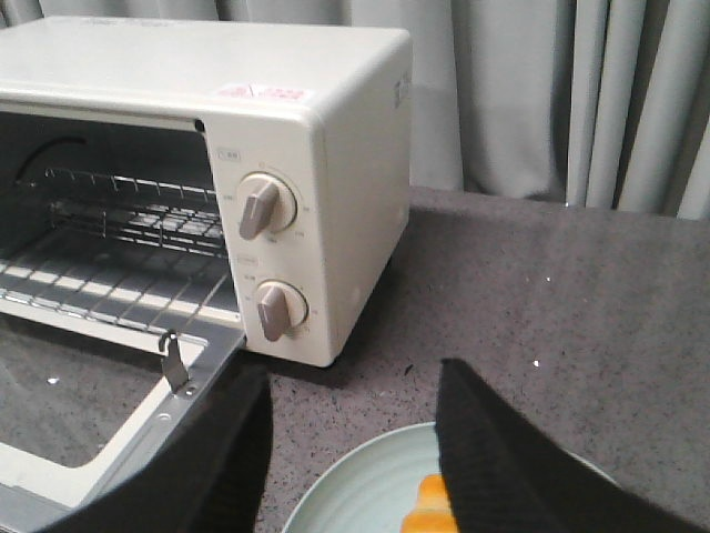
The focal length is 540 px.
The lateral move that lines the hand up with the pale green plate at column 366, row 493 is 0.006 m to the right.
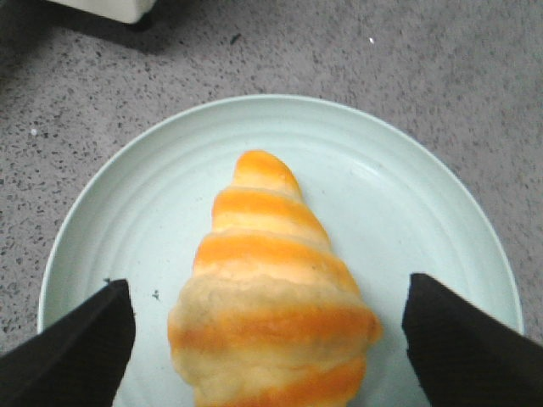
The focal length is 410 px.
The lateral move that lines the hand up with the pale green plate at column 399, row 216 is 0.067 m to the right.
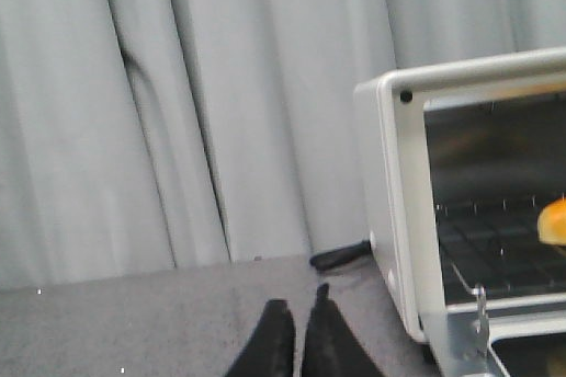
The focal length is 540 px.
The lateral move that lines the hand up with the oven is 0.144 m to the right.
